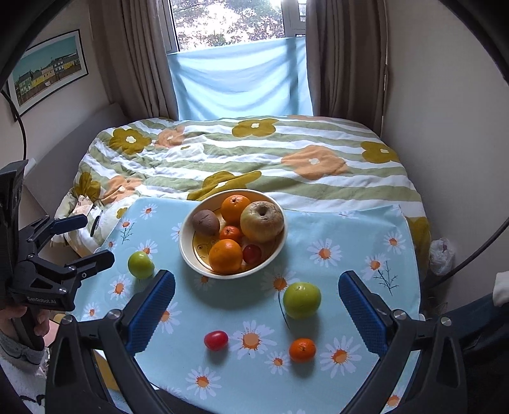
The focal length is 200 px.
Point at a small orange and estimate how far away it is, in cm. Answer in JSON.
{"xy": [232, 207], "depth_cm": 35.1}
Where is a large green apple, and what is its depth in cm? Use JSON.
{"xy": [303, 296], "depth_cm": 23.4}
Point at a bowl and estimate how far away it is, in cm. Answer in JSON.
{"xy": [190, 240], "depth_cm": 35.8}
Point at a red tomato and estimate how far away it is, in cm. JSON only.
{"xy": [216, 339], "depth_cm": 22.7}
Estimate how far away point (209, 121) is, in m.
1.183
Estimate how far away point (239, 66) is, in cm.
114.7
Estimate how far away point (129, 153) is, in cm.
100.2
